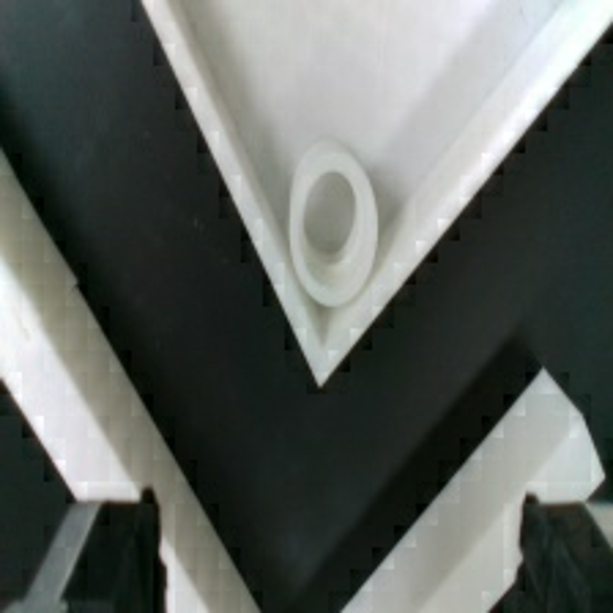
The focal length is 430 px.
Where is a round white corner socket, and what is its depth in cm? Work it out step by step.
Pixel: (329, 280)
Edges: (291, 223), (376, 223)
Size in pixels = 376 − 291 = 85 px
True size ≈ 3.1 cm
Depth = focal length × true size / size in pixels = 430 × 3.1 / 85 = 15.7 cm
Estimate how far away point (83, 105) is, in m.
0.17
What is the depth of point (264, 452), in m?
0.20
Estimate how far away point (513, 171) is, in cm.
18.6
